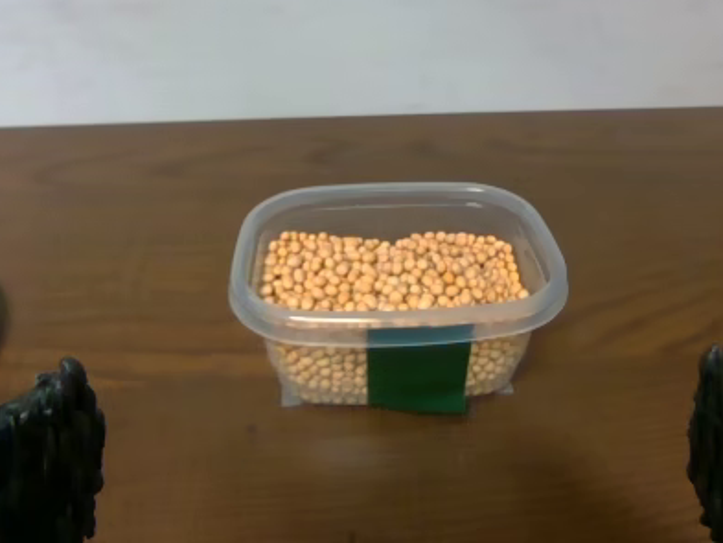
Distance from the jaw tips to the tub at column 398, row 363 along the approach axis? Measure in centimetres. Round it. Leave out the unit.
15
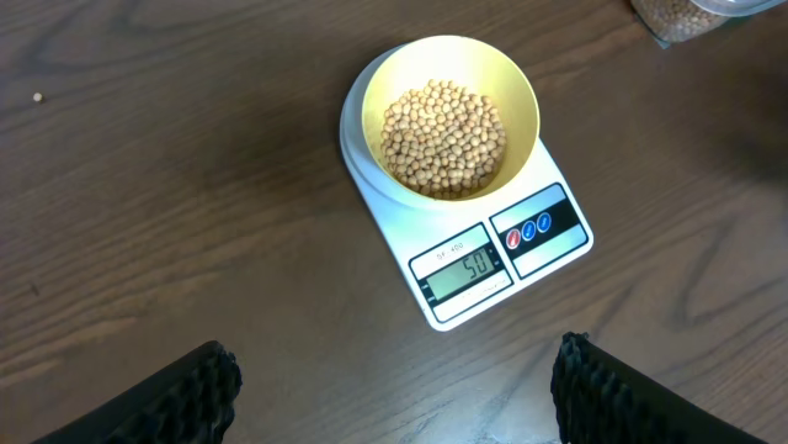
Distance from the jaw tips to the stray bean at column 40, row 95 along the approach axis? Measure in centimetres. Round it. Leave out the unit.
29
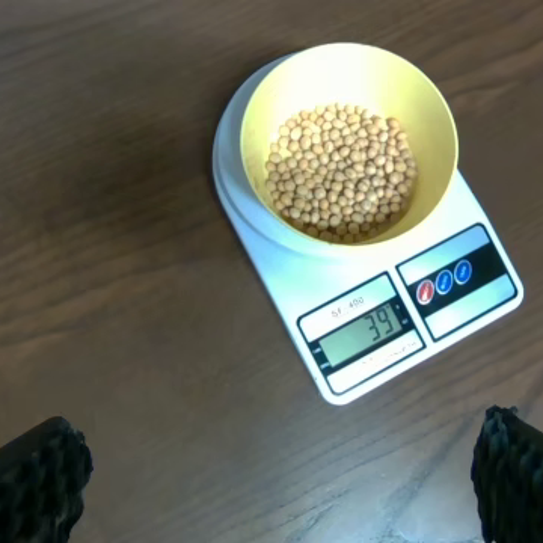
Distance from the jaw tips to the flat white scale at column 362, row 328 along the approach axis? Measure in centimetres. Round it. Leave out the unit.
19
